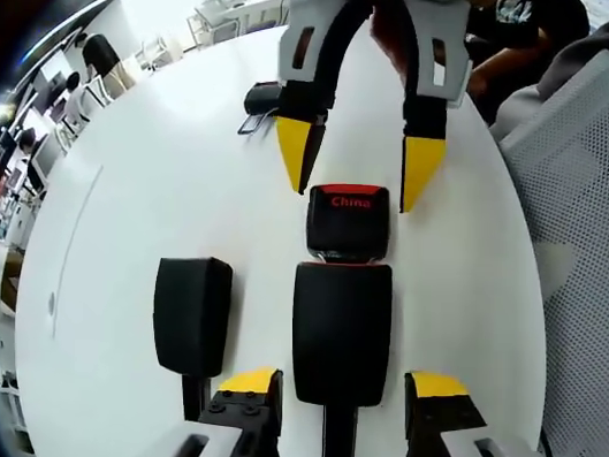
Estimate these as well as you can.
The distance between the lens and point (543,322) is 95 mm.
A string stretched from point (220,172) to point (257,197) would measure 53 mm.
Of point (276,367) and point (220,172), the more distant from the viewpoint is point (220,172).
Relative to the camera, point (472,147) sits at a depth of 171 mm.
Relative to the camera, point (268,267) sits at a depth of 153 mm.
